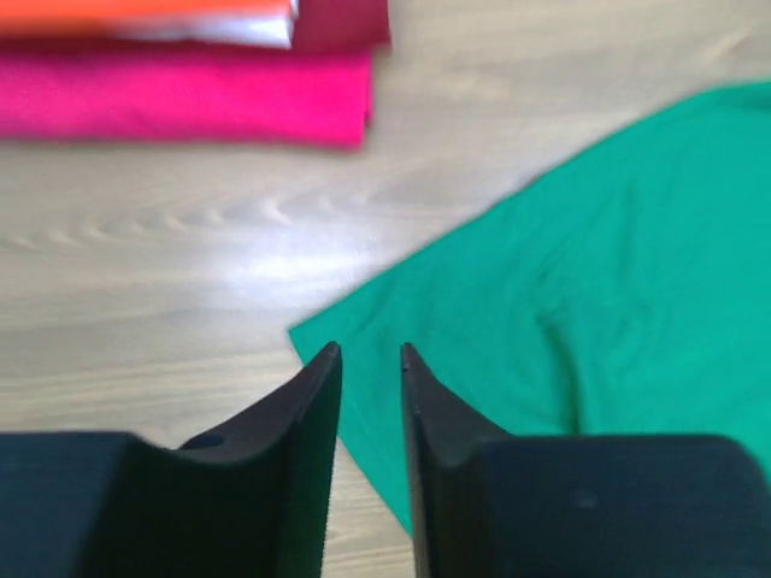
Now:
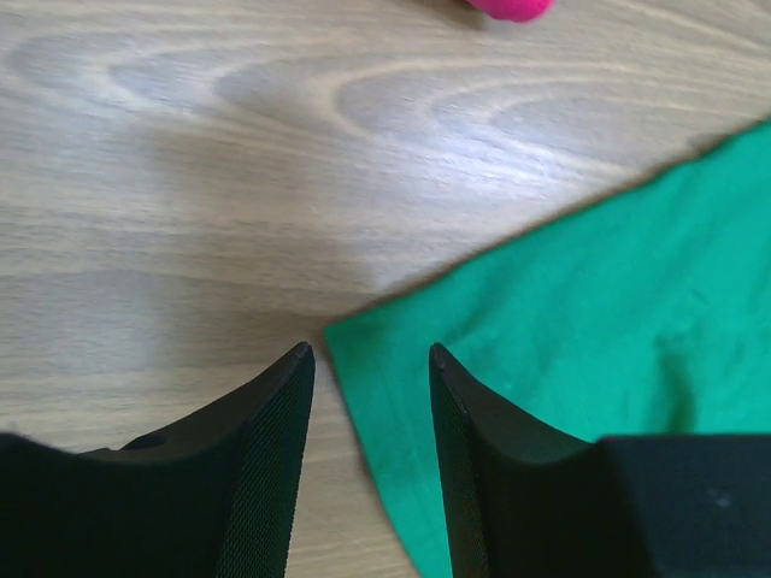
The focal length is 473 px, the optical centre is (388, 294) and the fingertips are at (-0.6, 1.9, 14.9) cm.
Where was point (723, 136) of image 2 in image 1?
[537, 175]
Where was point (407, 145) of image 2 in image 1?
[319, 224]
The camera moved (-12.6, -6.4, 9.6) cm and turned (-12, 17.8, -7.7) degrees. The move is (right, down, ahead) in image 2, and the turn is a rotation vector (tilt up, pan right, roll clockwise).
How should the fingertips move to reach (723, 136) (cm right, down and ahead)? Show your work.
Match in image 1: (537, 175)
Lens distortion: small
With the camera's turn undone = (537, 175) rotated by (12, -17.8, 7.7) degrees = (412, 84)
Shift in x = 412 − 723 = -311 px
Pixels from centre = 412 − 388 = 24 px
Depth = (focal length × move right − pixels from centre × move ahead) ÷ shift = (473 × (-12.6) − 24 × 9.6) ÷ (-311) = (-5959.8 − 230.4) ÷ (-311) = -6190.2 ÷ (-311) = 19.9 cm
Right of the camera ≈ 14.3 cm
Down from the camera ≈ -6.7 cm
From the fingertips = (right, down, depth) − fingertips = (14.3, -6.7, 19.9) − (-0.6, 1.9, 14.9) = (14.9, -8.6, 5.0) cm
Is that point where the fingertips would close? no
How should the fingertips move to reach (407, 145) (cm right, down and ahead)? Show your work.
Match in image 1: (319, 224)
Lens distortion: small
With the camera's turn undone = (319, 224) rotated by (12, -17.8, 7.7) degrees = (166, 83)
Shift in x = 166 − 407 = -241 px
Pixels from centre = 166 − 388 = -222 px
Depth = (focal length × move right − pixels from centre × move ahead) ÷ shift = (473 × (-12.6) − (-222) × 9.6) ÷ (-241) = (-5959.8 − (-2131.2)) ÷ (-241) = -3828.6 ÷ (-241) = 15.9 cm
Right of the camera = (x − centre x) × depth ÷ focal length = (407 − 388) × 15.9 ÷ 473 = 0.6 cm
Down from the camera = (y − centre y) × depth ÷ focal length = (145 − 294) × 15.9 ÷ 473 = -5.0 cm
From the fingertips = (right, down, depth) − fingertips = (0.6, -5.0, 15.9) − (-0.6, 1.9, 14.9) = (1.2, -6.9, 1.0) cm
Is that point where the fingertips would close? no
